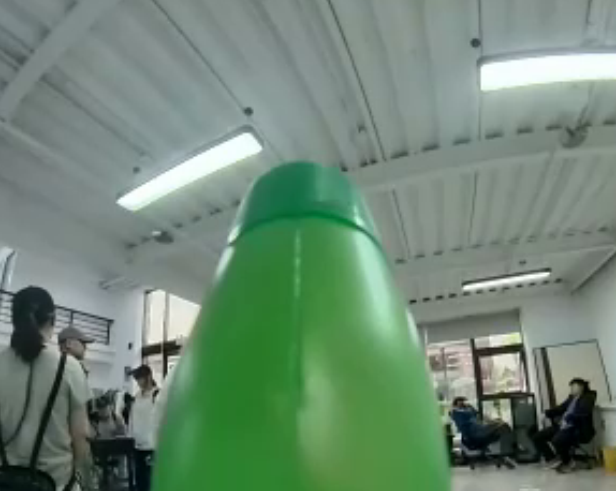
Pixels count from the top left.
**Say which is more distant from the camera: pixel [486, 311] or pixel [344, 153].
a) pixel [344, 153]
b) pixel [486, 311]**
b

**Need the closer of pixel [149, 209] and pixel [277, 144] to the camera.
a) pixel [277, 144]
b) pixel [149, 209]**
a

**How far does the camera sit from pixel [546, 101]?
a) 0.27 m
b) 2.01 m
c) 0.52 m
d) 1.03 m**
b

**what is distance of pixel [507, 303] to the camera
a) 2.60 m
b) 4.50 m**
b

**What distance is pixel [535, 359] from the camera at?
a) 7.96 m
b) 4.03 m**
b

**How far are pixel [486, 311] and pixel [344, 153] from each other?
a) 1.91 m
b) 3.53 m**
b

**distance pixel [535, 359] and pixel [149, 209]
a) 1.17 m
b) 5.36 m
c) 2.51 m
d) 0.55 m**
b

